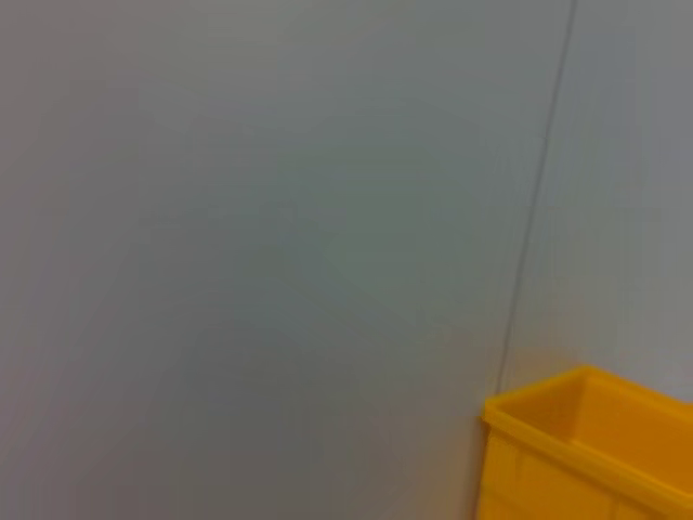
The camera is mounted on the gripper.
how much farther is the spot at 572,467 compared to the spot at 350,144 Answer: ~90 mm
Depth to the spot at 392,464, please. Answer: ~382 mm
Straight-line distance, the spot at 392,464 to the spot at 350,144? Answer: ~192 mm
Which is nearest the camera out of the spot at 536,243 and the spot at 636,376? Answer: The spot at 536,243
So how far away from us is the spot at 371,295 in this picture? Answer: ~332 mm
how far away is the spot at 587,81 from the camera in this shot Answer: ~411 mm
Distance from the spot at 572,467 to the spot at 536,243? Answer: ~137 mm
